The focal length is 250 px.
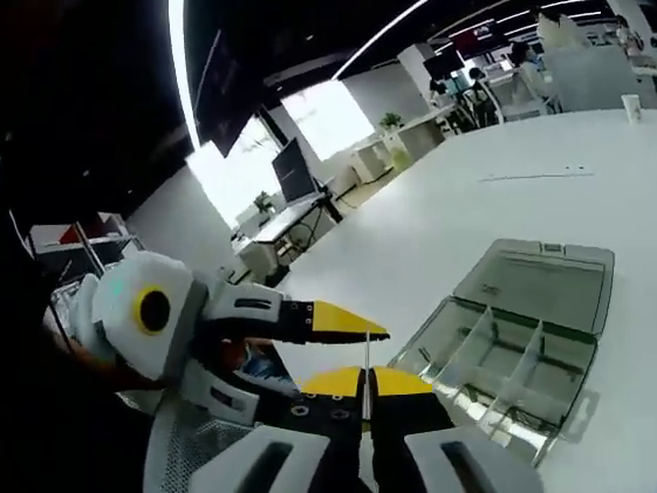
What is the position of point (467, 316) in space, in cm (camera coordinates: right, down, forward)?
(14.2, 7.2, 21.7)

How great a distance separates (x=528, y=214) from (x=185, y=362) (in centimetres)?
46.6

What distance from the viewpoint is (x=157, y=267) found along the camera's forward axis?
0.369ft

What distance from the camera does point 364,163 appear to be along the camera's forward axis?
455.7 cm

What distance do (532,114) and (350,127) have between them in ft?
13.848

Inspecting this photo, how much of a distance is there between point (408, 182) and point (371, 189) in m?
3.572

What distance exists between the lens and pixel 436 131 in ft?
12.587

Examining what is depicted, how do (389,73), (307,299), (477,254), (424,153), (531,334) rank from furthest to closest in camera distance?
(389,73) → (424,153) → (307,299) → (477,254) → (531,334)

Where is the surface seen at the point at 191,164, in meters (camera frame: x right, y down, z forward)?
(-2.656, -1.563, 4.019)

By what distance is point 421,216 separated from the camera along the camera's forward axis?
53.7 cm

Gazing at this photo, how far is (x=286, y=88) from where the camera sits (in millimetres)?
4465

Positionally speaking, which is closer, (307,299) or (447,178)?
(307,299)

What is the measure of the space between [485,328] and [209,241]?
4.709 metres

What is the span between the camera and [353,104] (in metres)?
4.980

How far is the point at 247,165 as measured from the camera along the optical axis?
436.5 cm

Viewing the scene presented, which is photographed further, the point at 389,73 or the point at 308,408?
the point at 389,73

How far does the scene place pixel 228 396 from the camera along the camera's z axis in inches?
4.68
